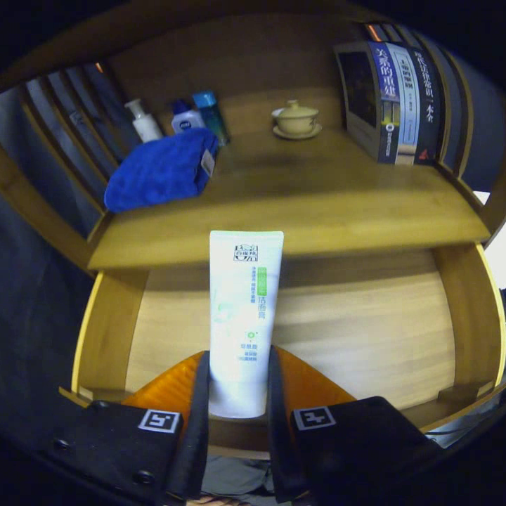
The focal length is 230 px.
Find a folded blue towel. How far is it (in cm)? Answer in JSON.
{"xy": [163, 170], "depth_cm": 29.9}
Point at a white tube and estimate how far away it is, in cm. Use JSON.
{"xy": [242, 317], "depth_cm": 11.8}
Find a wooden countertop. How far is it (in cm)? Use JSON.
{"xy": [304, 204], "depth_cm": 26.4}
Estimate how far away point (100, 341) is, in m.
0.256
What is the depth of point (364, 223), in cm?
22.5
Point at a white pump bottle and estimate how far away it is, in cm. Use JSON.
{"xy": [145, 121], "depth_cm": 36.4}
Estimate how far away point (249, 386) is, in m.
0.114
